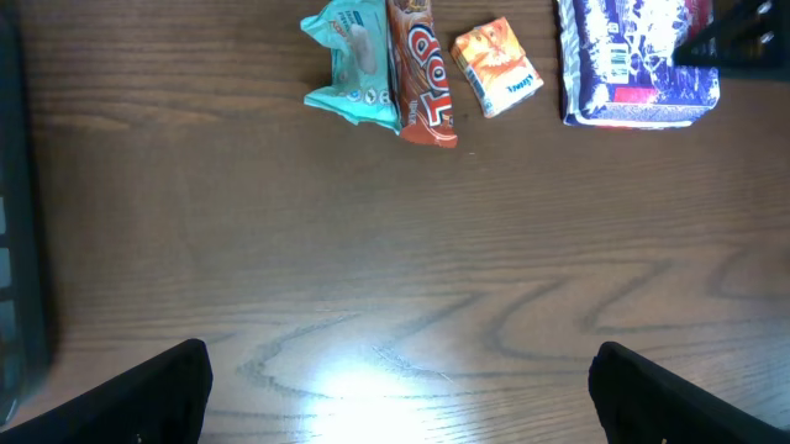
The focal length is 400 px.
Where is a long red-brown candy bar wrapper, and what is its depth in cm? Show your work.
Location: (421, 85)
Edge pixels: (393, 77), (445, 70)
Size in pixels = √((445 − 393)² + (77 − 70)²) = 52 px
Actual size ≈ 4.3 cm
Distance = focal length × actual size ÷ size in pixels = 400 × 4.3 ÷ 52 = 33.1 cm
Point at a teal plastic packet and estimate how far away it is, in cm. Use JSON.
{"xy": [347, 28], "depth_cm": 31.9}
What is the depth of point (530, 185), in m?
0.37
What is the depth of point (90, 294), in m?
0.33
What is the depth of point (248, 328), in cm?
33.9
